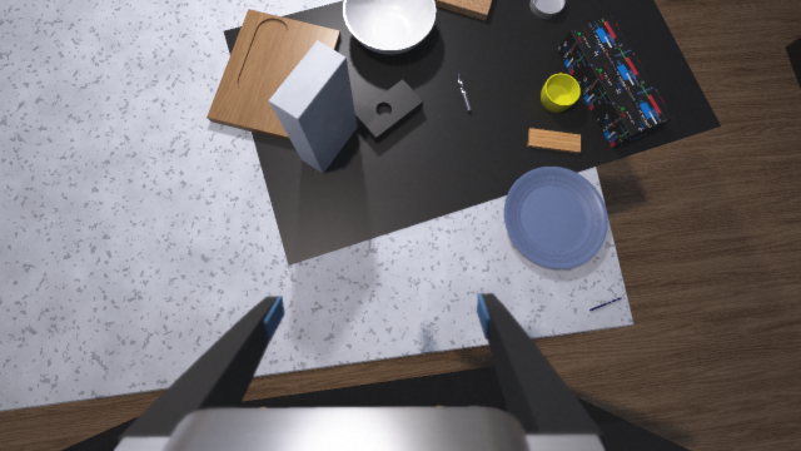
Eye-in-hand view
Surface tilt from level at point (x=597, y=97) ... 90 degrees
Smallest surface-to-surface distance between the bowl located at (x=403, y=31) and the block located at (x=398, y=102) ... 36 mm
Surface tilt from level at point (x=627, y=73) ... 0 degrees
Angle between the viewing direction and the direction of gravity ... 12 degrees
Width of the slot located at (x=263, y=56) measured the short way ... 49 mm
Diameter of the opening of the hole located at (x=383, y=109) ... 23 mm
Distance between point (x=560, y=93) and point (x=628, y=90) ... 91 mm
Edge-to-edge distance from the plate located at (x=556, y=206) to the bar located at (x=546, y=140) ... 30 mm
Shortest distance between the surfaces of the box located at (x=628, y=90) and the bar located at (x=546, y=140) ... 37 mm
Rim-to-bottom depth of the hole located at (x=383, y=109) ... 12 mm
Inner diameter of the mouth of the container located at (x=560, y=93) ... 48 mm
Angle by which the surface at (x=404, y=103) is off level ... 0 degrees
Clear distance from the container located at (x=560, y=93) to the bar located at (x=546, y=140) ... 32 mm
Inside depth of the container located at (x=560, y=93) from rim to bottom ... 23 mm
